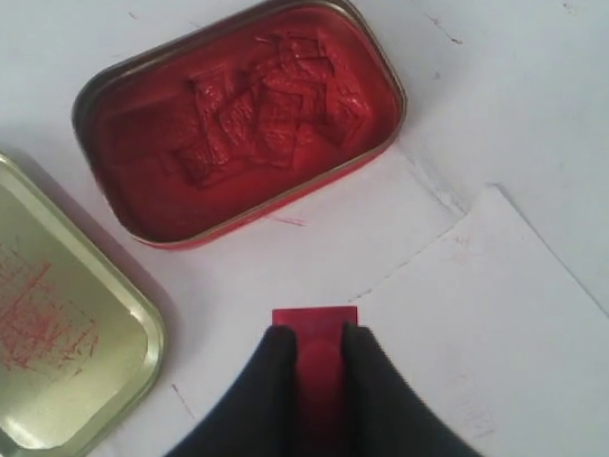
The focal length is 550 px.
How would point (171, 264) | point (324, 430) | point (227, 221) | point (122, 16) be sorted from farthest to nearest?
point (122, 16)
point (171, 264)
point (227, 221)
point (324, 430)

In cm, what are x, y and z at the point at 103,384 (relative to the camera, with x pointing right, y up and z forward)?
(-8.1, -6.3, 22.6)

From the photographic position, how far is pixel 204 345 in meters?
0.234

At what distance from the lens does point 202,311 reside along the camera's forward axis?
0.776 ft

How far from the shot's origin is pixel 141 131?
0.241 m

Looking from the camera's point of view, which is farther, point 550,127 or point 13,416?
point 550,127

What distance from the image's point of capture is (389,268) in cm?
24.5

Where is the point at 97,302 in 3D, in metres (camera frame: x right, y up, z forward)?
(-0.086, -0.031, 0.233)

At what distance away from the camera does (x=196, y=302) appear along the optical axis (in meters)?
0.237

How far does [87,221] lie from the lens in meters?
0.241

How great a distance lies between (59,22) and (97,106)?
0.055 metres

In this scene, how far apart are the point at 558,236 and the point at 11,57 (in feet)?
0.865

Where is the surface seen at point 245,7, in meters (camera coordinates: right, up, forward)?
(-0.028, 0.106, 0.264)

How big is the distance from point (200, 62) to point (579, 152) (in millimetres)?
182

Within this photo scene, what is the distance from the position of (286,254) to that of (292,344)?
139 millimetres

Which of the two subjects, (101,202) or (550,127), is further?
(550,127)

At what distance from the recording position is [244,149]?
243mm

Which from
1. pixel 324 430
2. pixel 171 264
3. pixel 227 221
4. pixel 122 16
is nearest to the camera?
pixel 324 430

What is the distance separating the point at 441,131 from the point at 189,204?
0.401 feet

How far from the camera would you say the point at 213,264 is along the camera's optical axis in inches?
9.50

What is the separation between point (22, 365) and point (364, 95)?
0.184m

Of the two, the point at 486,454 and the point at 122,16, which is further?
the point at 122,16

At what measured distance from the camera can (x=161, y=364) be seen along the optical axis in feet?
0.741
